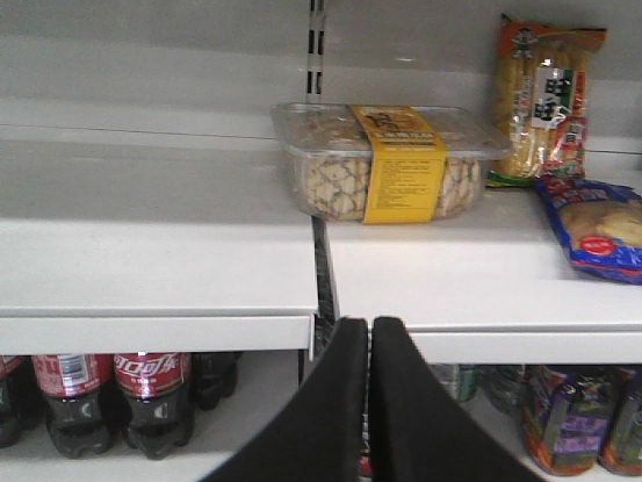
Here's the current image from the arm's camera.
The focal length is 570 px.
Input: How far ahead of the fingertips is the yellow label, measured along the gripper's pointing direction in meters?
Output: 0.43 m
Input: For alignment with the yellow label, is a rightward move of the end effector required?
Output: Yes
